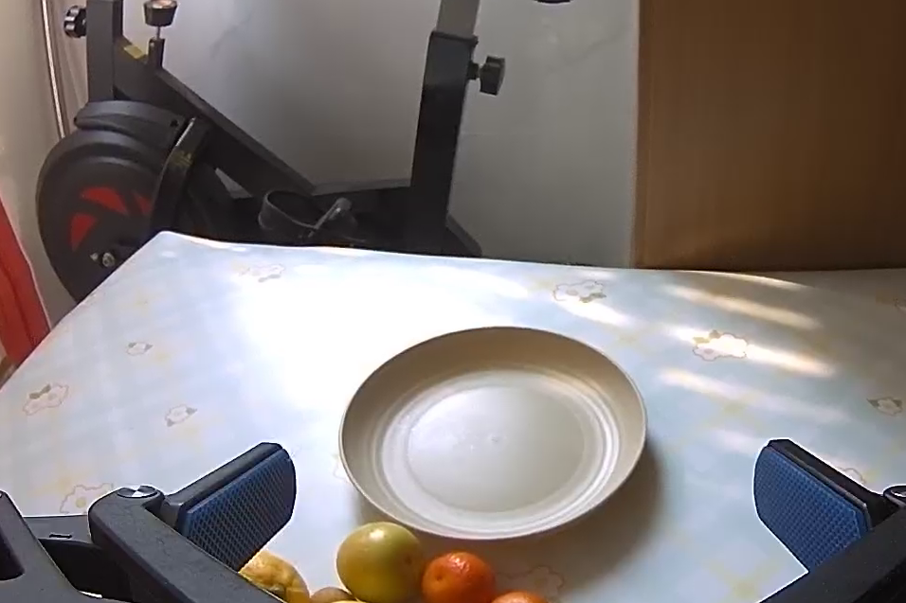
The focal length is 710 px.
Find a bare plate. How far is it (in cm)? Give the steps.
Pixel: (480, 433)
Edge pixels: (340, 433), (644, 433)
Size in pixels = 644 − 340 = 304 px
Actual size ≈ 19.5 cm
Depth = focal length × actual size / size in pixels = 710 × 19.5 / 304 = 45.5 cm
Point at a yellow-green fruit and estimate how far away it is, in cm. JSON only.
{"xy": [380, 561], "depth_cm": 34.0}
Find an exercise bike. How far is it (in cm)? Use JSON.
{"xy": [149, 160], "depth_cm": 101.6}
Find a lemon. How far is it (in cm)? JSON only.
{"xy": [291, 582], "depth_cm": 31.4}
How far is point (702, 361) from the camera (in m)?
0.524
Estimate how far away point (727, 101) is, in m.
0.583
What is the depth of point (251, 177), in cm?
103.0
